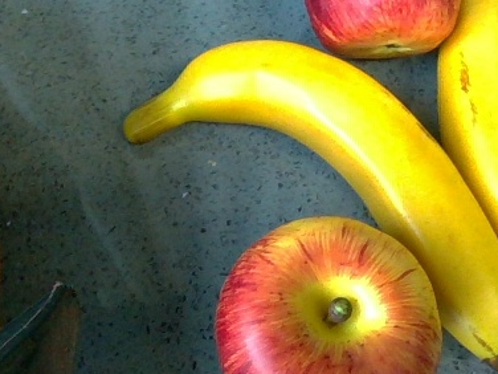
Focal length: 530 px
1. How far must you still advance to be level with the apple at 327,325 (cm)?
3.9 cm
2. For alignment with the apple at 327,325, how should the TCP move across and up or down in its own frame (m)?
0.017 m right and 0.043 m down
